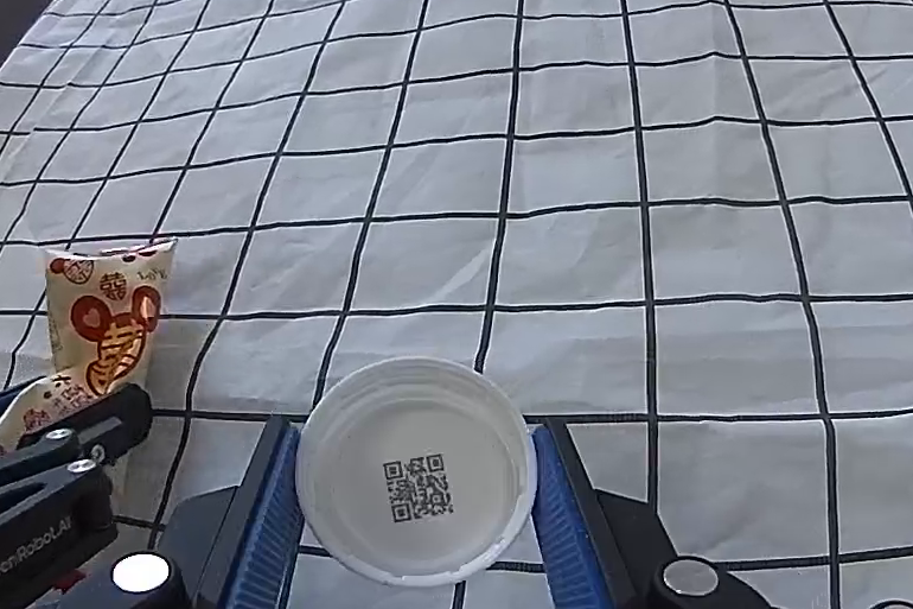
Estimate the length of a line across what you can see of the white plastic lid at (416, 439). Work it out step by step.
Physical size ≈ 4.0 cm
Edges: (416, 357), (416, 584)
Size in the image = 584 - 357 = 227 px
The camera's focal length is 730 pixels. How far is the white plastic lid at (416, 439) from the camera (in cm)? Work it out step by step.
Distance from the camera = focal length * physical size / size in the image = 730 * 4.0 / 227 = 12.9 cm
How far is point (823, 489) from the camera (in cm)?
15.4
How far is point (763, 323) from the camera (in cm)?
18.6
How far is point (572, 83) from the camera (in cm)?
27.4
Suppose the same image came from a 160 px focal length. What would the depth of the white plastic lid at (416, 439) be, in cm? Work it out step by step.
Distance from the camera = focal length * physical size / size in the image = 160 * 4.0 / 227 = 2.8 cm
